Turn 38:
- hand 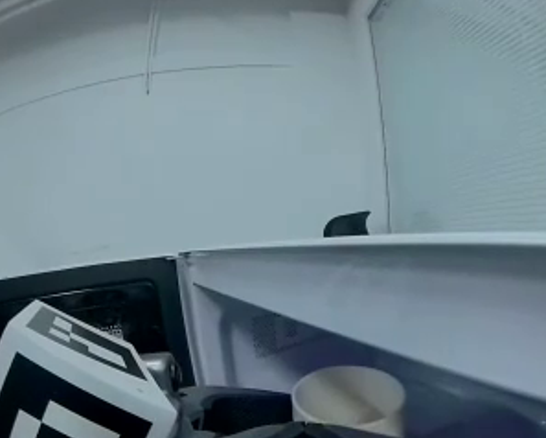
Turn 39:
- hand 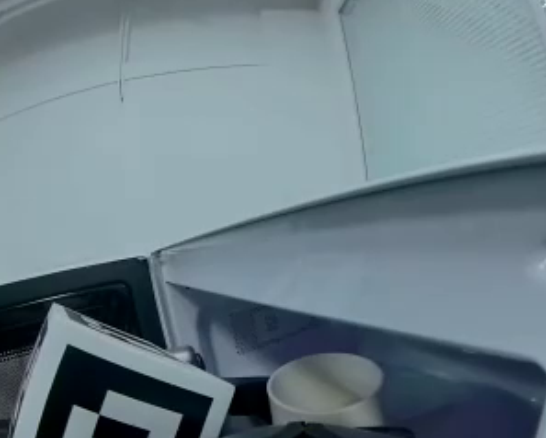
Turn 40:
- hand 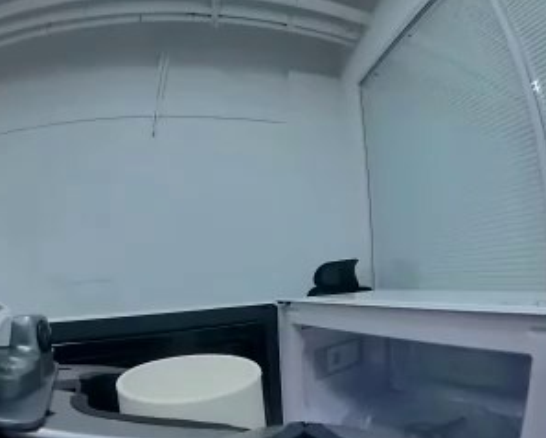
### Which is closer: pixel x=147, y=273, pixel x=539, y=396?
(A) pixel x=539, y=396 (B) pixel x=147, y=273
A

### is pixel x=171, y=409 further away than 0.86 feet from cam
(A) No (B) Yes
A

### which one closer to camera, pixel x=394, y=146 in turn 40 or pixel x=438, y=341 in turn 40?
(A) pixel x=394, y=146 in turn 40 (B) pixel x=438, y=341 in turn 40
B

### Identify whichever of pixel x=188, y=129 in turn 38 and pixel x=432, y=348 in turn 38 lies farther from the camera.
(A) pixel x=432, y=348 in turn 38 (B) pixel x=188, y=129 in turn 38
B

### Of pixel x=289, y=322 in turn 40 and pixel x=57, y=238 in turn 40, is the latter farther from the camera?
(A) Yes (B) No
A

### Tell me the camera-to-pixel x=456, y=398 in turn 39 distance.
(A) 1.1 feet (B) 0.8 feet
B

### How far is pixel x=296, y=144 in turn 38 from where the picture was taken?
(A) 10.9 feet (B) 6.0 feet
B

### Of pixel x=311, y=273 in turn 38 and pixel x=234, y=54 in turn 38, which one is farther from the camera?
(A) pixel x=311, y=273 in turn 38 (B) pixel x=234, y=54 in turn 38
B

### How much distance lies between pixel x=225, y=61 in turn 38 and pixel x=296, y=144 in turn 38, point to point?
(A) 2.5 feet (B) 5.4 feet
A

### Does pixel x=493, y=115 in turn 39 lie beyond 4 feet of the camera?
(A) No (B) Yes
A

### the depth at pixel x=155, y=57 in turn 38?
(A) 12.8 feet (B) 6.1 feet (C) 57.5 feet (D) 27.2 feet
B

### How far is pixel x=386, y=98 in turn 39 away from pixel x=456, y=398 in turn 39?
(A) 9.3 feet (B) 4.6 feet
B

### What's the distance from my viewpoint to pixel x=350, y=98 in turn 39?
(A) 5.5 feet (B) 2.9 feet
A

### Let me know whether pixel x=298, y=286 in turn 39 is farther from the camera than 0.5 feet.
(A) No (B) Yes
A

